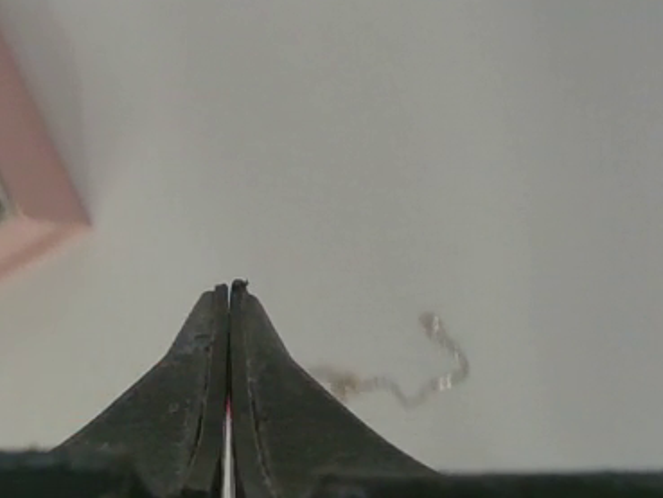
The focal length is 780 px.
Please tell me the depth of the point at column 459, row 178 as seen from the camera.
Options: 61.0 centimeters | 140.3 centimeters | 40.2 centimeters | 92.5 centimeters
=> 40.2 centimeters
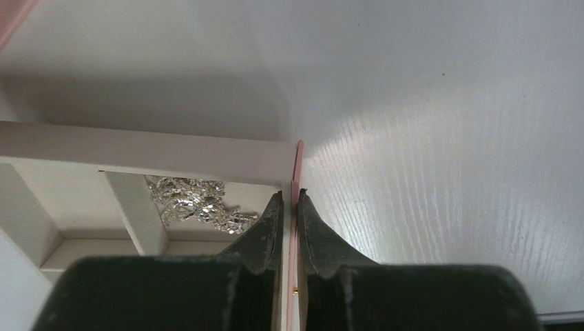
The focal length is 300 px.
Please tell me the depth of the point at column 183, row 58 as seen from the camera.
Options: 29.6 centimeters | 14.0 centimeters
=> 14.0 centimeters
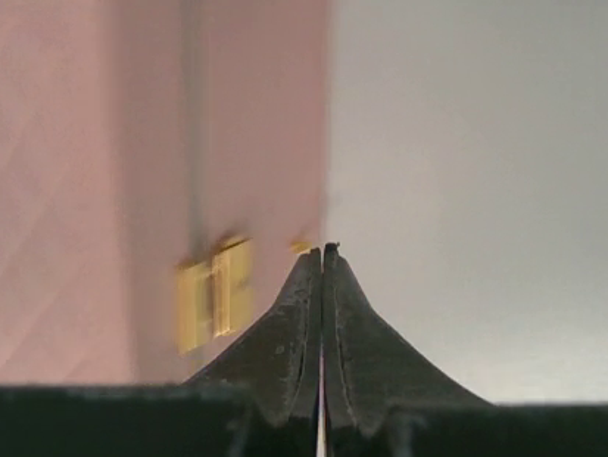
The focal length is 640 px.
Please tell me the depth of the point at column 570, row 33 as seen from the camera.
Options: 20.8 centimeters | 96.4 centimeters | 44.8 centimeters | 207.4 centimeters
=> 20.8 centimeters
